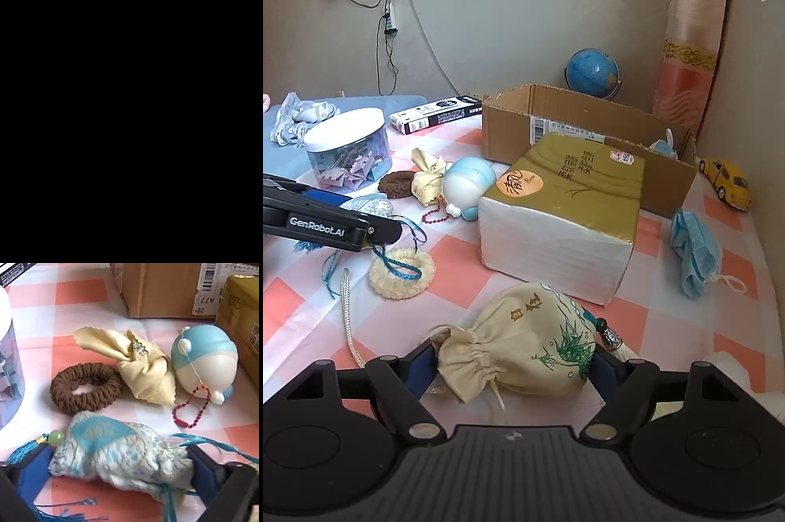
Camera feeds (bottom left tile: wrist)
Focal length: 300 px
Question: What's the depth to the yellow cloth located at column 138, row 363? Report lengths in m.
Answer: 0.188 metres

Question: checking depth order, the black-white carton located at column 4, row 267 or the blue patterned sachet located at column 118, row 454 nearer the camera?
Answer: the blue patterned sachet

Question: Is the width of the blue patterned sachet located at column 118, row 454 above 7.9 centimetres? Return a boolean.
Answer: false

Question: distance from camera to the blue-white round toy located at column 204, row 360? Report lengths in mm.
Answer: 179 millimetres

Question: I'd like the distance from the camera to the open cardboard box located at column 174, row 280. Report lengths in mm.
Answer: 244 millimetres

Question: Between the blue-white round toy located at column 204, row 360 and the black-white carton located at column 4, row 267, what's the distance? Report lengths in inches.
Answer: 10.5 inches

